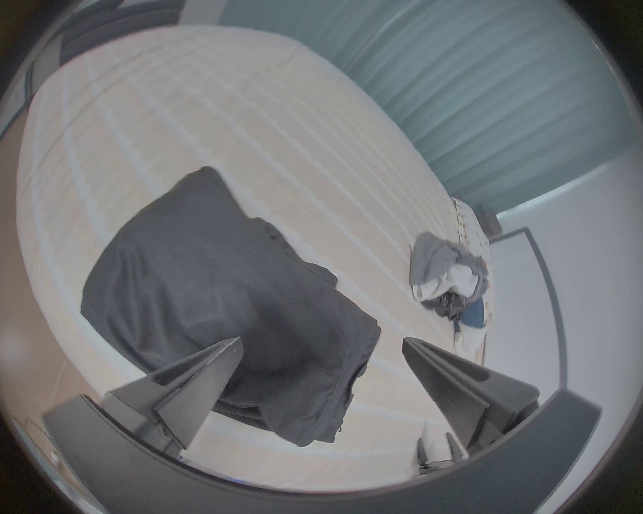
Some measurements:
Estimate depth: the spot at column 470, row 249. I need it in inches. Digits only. 26
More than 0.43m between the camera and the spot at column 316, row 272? No.
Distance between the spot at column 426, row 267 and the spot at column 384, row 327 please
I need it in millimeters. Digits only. 176
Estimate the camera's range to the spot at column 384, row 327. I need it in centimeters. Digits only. 27
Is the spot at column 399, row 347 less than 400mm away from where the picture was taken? Yes.
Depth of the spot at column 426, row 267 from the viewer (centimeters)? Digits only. 35
